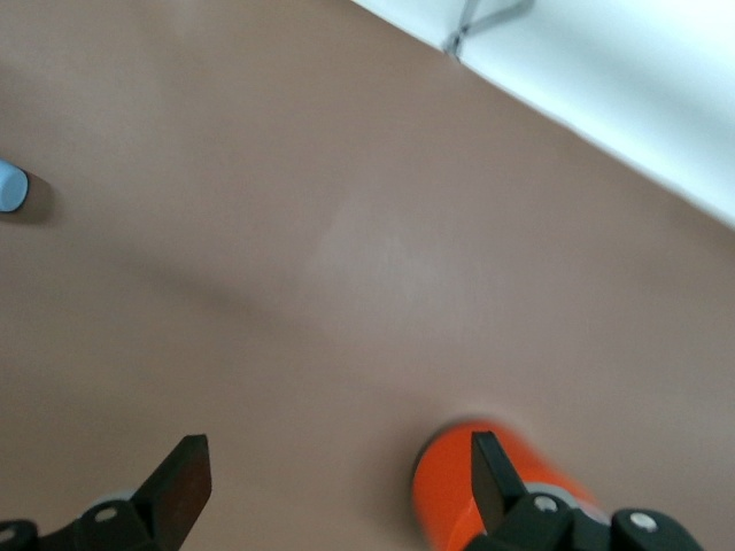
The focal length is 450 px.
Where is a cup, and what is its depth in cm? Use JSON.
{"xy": [10, 187], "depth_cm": 51.6}
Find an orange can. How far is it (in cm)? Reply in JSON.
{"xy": [461, 493], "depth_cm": 47.9}
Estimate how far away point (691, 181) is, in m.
0.64
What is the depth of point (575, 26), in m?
0.56
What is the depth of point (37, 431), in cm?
56.7
